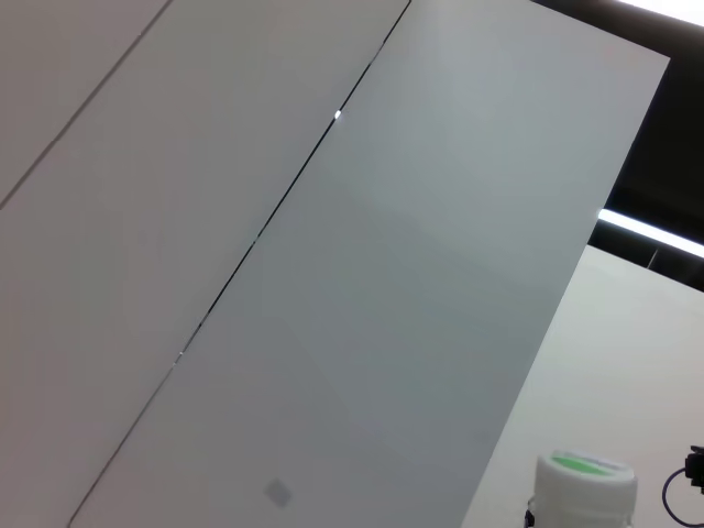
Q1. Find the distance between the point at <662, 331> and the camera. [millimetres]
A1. Approximately 2369 mm.

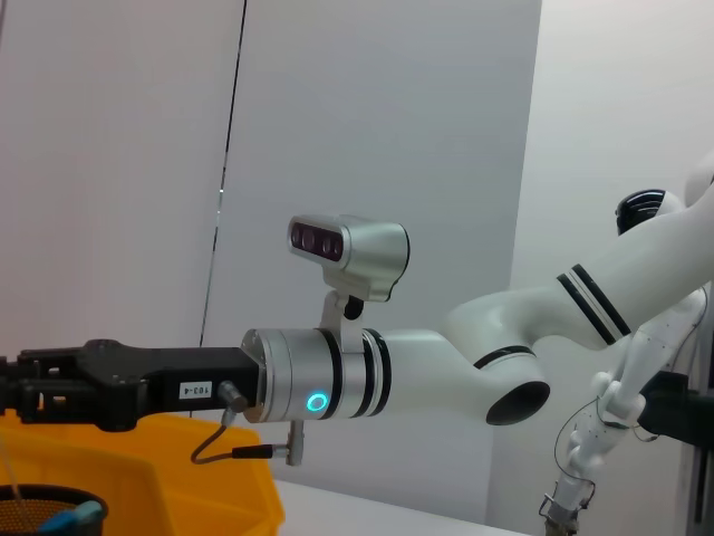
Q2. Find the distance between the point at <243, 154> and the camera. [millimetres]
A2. Approximately 920 mm.

